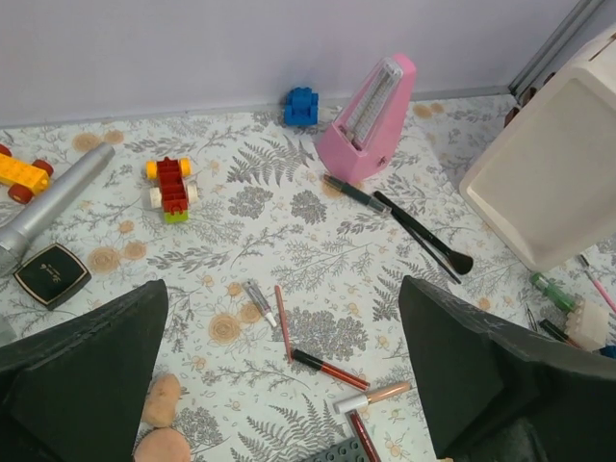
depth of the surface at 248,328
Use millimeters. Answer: Depth: 530 millimeters.
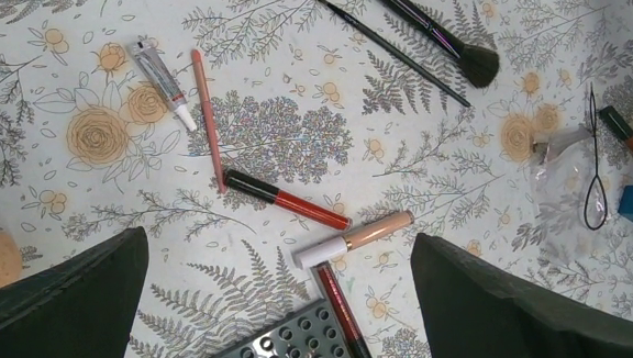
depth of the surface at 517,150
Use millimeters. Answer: Depth: 455 millimeters.
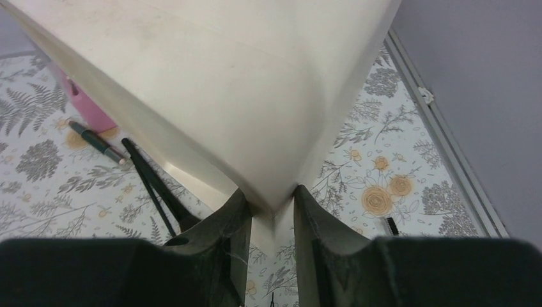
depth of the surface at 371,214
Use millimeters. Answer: Depth: 355 millimeters.
